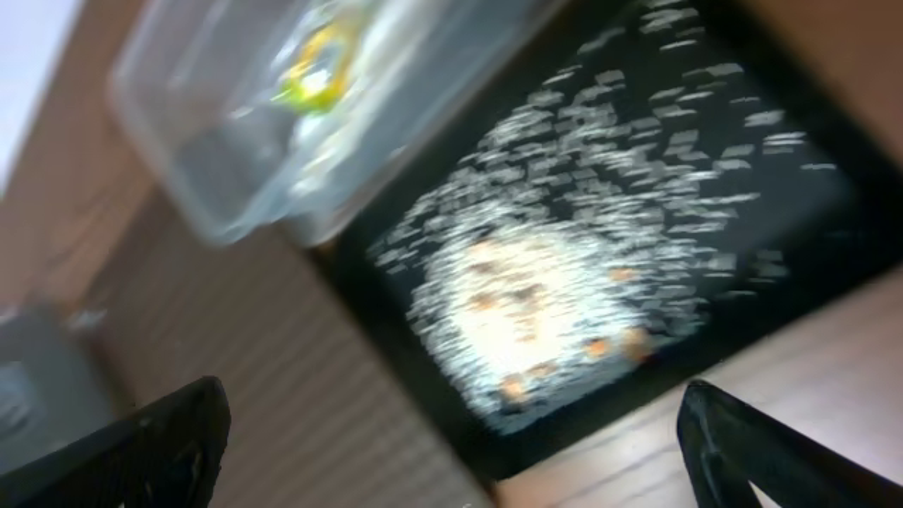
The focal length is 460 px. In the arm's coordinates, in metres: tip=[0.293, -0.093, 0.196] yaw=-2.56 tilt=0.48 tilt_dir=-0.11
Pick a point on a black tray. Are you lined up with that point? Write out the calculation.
Black tray: at (844, 247)
Spot straight below the gripper: (572, 271)
Error right in the image ≈ 0.133 m
Error up in the image ≈ 0.020 m
Image right, in the arm's axes = (cos(yaw), sin(yaw)) = (cos(-2.56), sin(-2.56)) = (-0.836, -0.549)
Image up, in the arm's axes = (-sin(yaw), cos(yaw)) = (0.549, -0.836)
Move = error right × image right + error up × image up = 0.133 × (-0.836, -0.549) + 0.020 × (0.549, -0.836) = (-0.100, -0.090) m
Target = tip + move = (0.293, -0.093) + (-0.100, -0.090) = (0.193, -0.183) m
Length of the move = √((-0.100)² + (-0.090)²) = 0.135 m
Lined up (within 0.02 m)? 0.135 ≥ 0.02, so no
